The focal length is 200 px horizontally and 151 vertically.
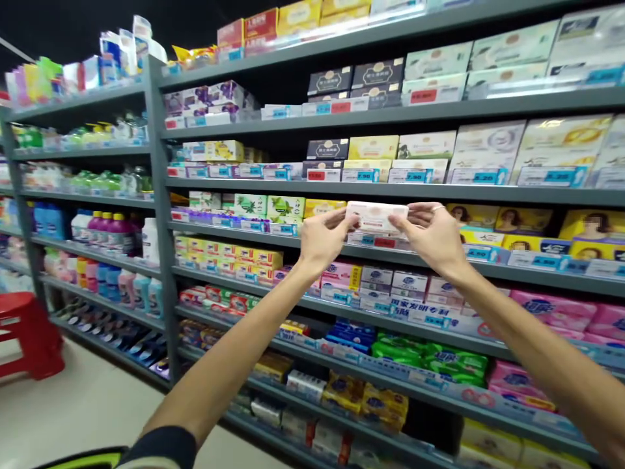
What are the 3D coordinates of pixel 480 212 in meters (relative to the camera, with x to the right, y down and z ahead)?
(0.341, -0.059, 0.363)

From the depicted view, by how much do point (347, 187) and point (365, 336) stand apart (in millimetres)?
514

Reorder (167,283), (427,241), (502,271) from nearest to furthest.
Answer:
(427,241)
(502,271)
(167,283)

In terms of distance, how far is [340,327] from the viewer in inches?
21.81

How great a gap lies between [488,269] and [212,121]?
2.571ft

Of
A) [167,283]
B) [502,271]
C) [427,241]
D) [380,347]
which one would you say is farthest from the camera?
[167,283]

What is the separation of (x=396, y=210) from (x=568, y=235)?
31.0 cm

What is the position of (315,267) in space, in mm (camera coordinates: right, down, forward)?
(7, 61, 286)

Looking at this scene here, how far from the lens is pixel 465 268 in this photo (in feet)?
0.771

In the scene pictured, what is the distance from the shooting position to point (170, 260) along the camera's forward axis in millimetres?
768

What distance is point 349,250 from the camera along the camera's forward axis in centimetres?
42.0

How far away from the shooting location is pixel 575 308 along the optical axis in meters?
0.282

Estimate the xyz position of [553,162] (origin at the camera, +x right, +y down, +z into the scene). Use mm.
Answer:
(373, -150, 260)

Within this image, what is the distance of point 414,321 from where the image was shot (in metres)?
0.410

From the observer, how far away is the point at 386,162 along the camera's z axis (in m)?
0.382

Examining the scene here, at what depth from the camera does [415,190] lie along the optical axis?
368mm

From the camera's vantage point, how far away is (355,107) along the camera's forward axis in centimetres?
39.0

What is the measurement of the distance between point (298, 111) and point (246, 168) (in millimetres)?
212

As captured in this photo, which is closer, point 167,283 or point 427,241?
point 427,241

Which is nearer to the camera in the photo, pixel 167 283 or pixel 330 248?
pixel 330 248

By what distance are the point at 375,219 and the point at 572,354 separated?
295 mm

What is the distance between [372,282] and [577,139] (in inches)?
18.28
